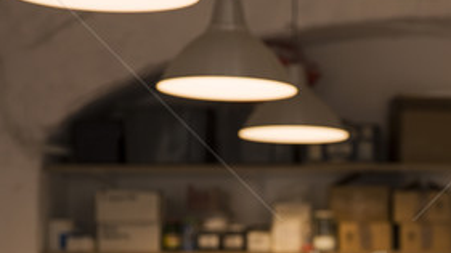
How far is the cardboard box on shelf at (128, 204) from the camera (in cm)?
575.0
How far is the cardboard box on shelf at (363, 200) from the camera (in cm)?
573.8
